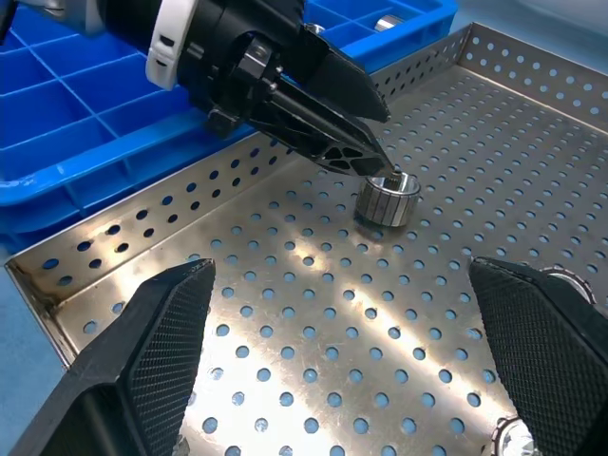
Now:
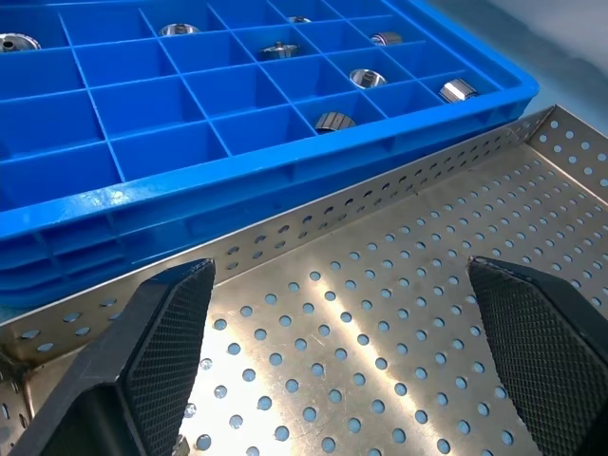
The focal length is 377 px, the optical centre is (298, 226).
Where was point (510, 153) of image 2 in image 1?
[444, 74]
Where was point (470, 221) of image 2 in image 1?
[418, 132]
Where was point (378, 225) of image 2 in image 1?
hidden
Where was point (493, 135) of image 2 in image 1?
[423, 54]
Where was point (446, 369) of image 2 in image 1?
[419, 244]
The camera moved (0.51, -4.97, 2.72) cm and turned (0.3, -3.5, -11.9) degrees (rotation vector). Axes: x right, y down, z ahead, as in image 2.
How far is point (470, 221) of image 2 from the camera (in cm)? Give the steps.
In image 1: (418, 132)
Lens distortion: small
Corrected for the turn = (418, 132) rotated by (-0.3, 3.5, 11.9) degrees = (461, 162)
Parallax in y = 162 - 221 = -59 px
Pixels from centre = 162 - 226 = -64 px
Depth = (focal length · move down - pixels from centre · move ahead) / parallax = (377 · (-4.97) - (-64) · 2.72) / (-59) = (-1873.69 - (-174.08)) / (-59) = -1699.61 / (-59) = 28.8 cm
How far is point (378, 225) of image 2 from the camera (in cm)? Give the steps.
In image 1: hidden, so can't triangulate
Depth by eye ≈ 26.2 cm
